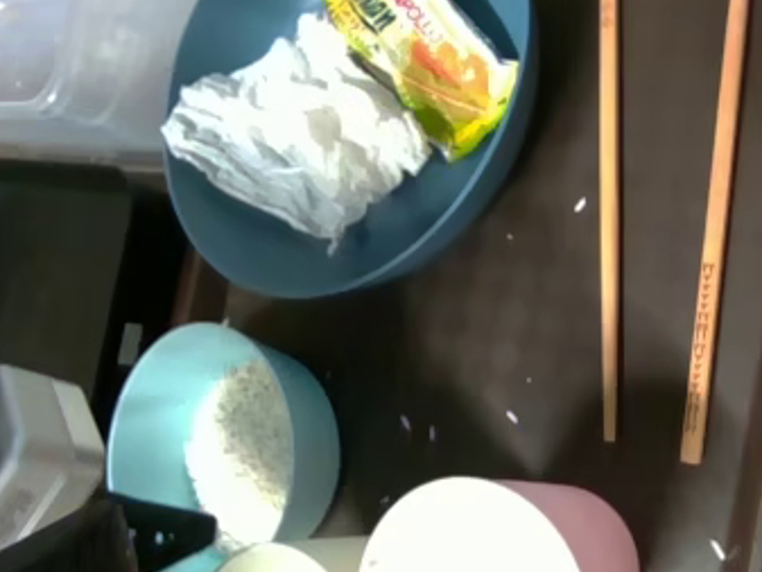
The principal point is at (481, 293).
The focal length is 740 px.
Query: To reach the pink cup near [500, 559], what x, y, z offset in inches should be added to the fingertip position? Axes are the camera's: x right, y down, z forward.
Result: (0.2, 1.7, 4.6)
Query: Could you work out the 3D offset from the gripper's fingertips to the snack wrapper? Three numbers please, in inches, along the camera axes: x right, y down, z forward.
Result: (-1.0, -5.7, 9.1)
